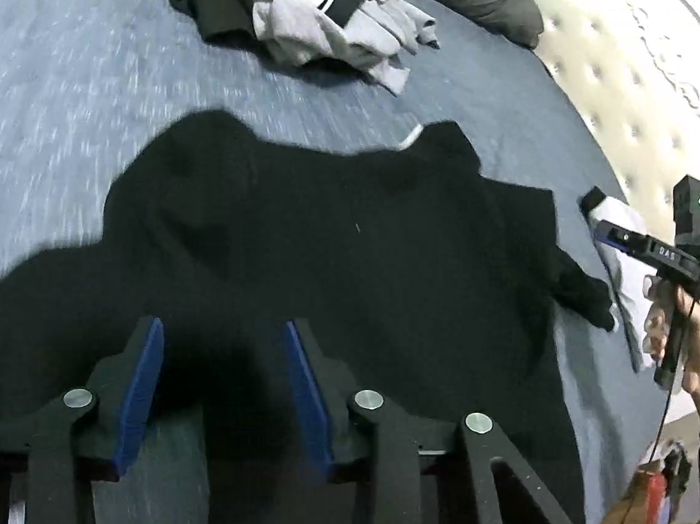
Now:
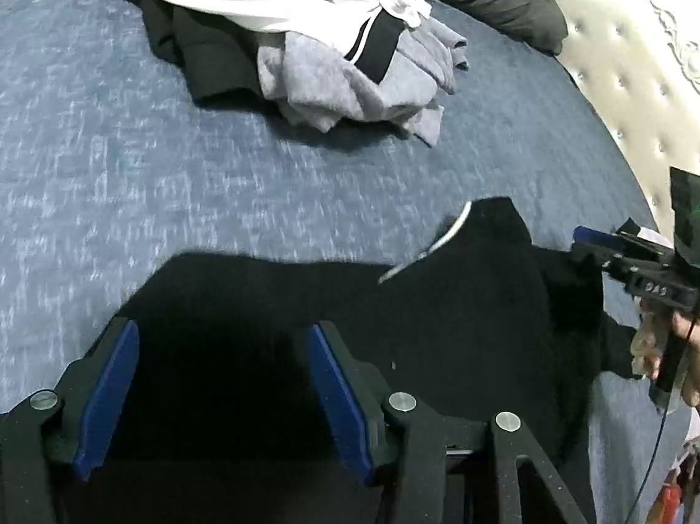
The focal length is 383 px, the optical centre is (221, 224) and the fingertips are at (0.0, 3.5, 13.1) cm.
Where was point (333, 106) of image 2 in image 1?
[308, 41]
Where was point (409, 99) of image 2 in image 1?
[369, 43]
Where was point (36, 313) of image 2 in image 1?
[78, 158]
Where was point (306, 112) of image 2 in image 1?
[287, 45]
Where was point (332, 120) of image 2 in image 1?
[308, 54]
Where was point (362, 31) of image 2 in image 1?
out of view
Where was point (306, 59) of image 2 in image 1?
[287, 6]
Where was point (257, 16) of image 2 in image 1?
out of view
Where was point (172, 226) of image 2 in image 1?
[184, 111]
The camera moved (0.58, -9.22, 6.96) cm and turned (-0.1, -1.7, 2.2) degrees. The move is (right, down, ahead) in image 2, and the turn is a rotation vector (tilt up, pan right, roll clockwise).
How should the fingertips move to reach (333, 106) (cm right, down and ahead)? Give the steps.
In image 1: (308, 41)
Lens distortion: too large to triangulate
Depth by eye: about 24.7 cm
Right of the camera: about 7.8 cm
Down from the camera: about -8.2 cm
From the fingertips = (right, down, depth) - fingertips = (7.8, -8.2, 24.7) - (0.0, 3.5, 13.1) = (7.8, -11.7, 11.6) cm
If I closed now, would that point be between the fingertips? no
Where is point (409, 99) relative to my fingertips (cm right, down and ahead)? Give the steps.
In image 1: (369, 43)
Lens distortion: too large to triangulate
Depth by eye: about 26.1 cm
Right of the camera: about 14.7 cm
Down from the camera: about -9.8 cm
From the fingertips = (right, down, depth) - fingertips = (14.7, -9.8, 26.1) - (0.0, 3.5, 13.1) = (14.7, -13.3, 13.0) cm
If I closed now, would that point be between the fingertips? no
